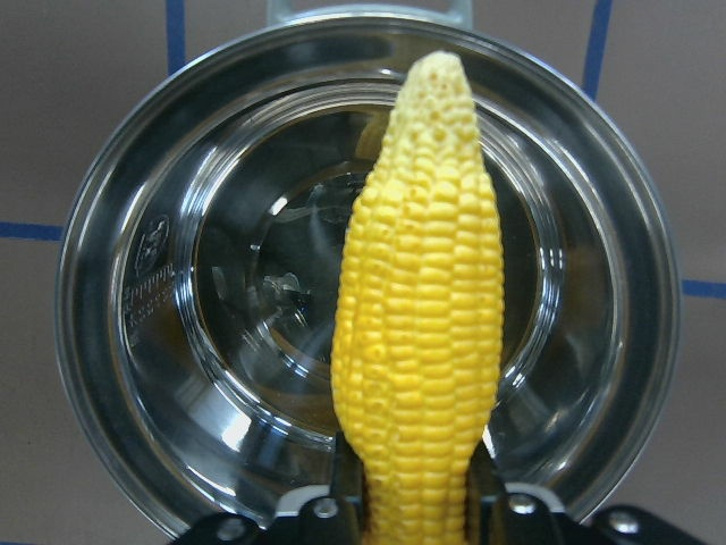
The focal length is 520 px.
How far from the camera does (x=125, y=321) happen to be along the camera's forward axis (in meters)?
0.21

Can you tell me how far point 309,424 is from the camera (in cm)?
30.0

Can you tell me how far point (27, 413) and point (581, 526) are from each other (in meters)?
0.37

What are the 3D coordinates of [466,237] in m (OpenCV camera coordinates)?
(0.025, -0.008, 0.131)

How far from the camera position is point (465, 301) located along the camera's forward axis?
0.13 m

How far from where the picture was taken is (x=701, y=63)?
0.978 ft

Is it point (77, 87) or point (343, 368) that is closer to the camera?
point (343, 368)

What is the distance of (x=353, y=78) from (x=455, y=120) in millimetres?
72

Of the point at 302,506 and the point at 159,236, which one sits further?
the point at 159,236

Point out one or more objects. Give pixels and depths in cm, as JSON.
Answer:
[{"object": "corn", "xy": [421, 329], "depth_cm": 13.2}]

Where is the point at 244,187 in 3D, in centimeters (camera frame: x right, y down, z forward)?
(-6.1, -4.2, 26.1)

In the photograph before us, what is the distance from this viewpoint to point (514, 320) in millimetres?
283

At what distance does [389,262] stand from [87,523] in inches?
14.62

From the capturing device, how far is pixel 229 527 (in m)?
0.10

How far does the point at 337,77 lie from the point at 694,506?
390 mm

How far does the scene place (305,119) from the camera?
0.780 ft

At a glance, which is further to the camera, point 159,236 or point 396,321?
point 159,236

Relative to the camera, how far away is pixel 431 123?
0.13m
